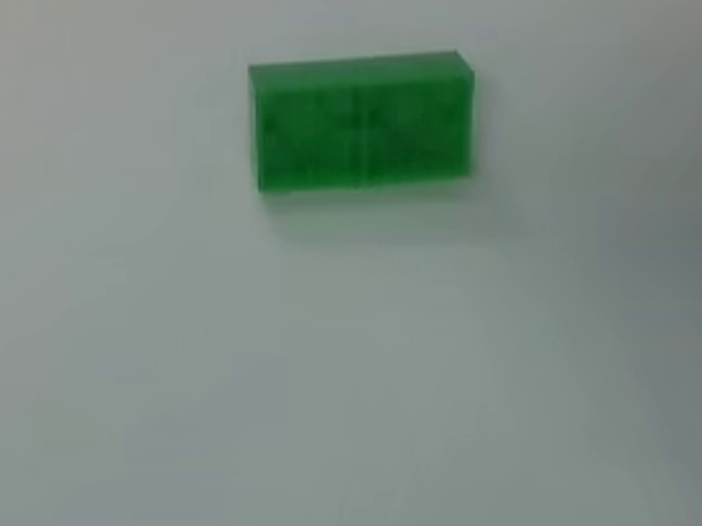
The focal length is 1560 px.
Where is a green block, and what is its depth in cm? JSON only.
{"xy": [354, 119], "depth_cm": 22.2}
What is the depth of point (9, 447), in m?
0.211
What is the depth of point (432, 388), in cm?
21.9
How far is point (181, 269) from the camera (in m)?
0.222
